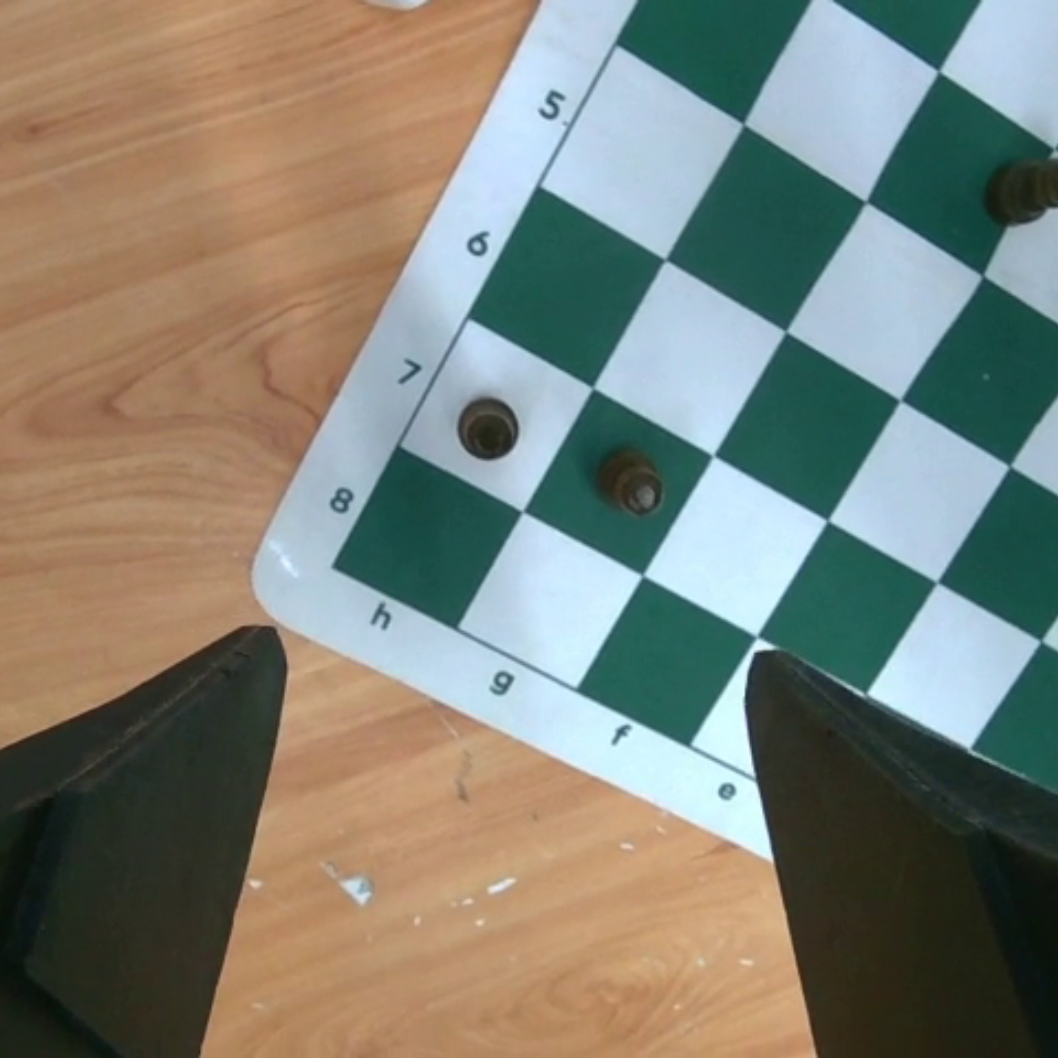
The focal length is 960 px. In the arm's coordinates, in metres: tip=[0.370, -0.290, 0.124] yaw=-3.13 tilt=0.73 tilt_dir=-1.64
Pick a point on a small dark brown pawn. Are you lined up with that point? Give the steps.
Small dark brown pawn: at (1032, 186)
Going straight down, the gripper lands at: (489, 549)
Offset right in the image ≈ 0.130 m
Offset up in the image ≈ 0.093 m
Image right, in the arm's axes = (cos(yaw), sin(yaw)) = (cos(-3.13), sin(-3.13)) = (-1.000, -0.012)
Image up, in the arm's axes = (-sin(yaw), cos(yaw)) = (0.012, -1.000)
Move = offset right · image right + offset up · image up = 0.130 · (-1.000, -0.012) + 0.093 · (0.012, -1.000) = (-0.129, -0.095) m
New position = tip + move = (0.370, -0.290) + (-0.129, -0.095) = (0.241, -0.385) m
Distance to move = √((-0.129)² + (-0.095)²) = 0.160 m
Lined up (within 0.02 m)? 0.160 ≥ 0.02, so no
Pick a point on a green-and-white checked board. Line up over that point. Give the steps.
Green-and-white checked board: at (1008, 441)
Going straight down, the gripper lands at: (489, 549)
Offset right in the image ≈ 0.141 m
Offset up in the image ≈ 0.031 m
Image right, in the arm's axes = (cos(yaw), sin(yaw)) = (cos(-3.13), sin(-3.13)) = (-1.000, -0.012)
Image up, in the arm's axes = (-sin(yaw), cos(yaw)) = (0.012, -1.000)
Move = offset right · image right + offset up · image up = 0.141 · (-1.000, -0.012) + 0.031 · (0.012, -1.000) = (-0.141, -0.033) m
New position = tip + move = (0.370, -0.290) + (-0.141, -0.033) = (0.229, -0.323) m
Distance to move = √((-0.141)² + (-0.033)²) = 0.145 m
Lined up already (within 0.02 m)? 0.145 ≥ 0.02, so no
